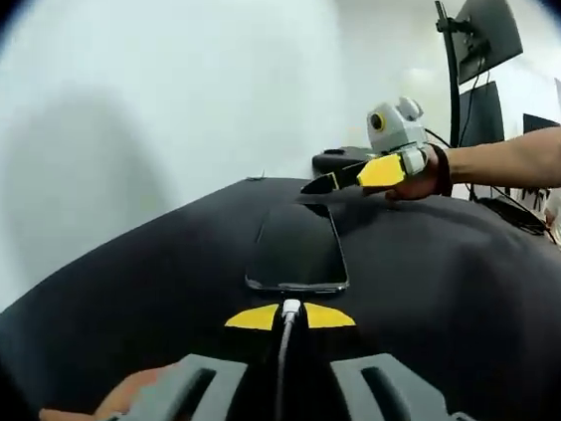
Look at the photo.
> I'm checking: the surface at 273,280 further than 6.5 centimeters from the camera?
Yes.
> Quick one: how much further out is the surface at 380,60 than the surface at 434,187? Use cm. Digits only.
113.9
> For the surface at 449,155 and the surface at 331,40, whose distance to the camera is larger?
surface at 331,40
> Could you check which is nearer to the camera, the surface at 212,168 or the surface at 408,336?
surface at 408,336
